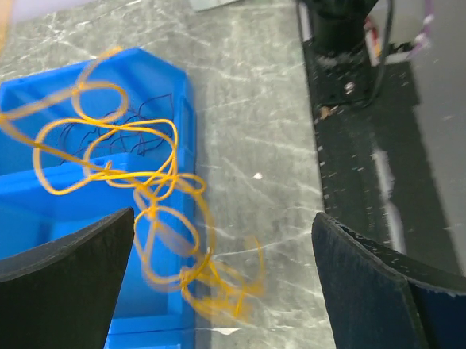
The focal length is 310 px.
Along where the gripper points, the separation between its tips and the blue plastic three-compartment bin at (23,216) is 13 cm.
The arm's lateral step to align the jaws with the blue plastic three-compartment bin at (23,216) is 26 cm to the left.
